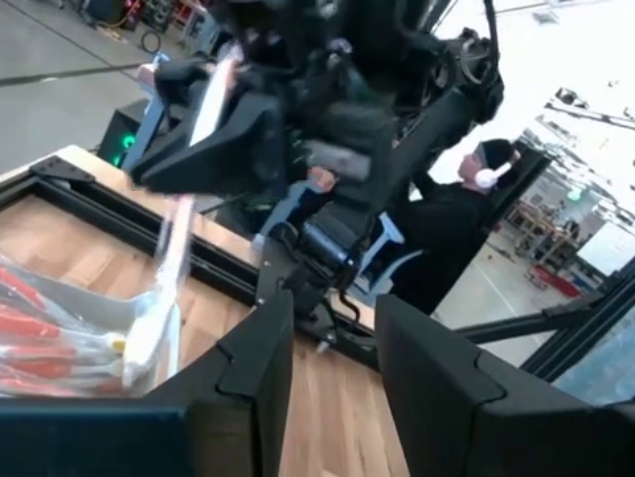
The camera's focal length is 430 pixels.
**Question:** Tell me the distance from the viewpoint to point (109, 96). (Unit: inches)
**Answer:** 142.0 in

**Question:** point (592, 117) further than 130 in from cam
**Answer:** Yes

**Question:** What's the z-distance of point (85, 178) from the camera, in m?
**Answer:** 0.558 m

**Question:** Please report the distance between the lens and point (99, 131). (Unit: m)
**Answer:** 2.920 m

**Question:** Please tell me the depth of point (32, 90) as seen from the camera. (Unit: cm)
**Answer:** 282.1 cm

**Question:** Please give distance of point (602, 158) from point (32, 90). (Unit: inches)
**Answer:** 211.0 in

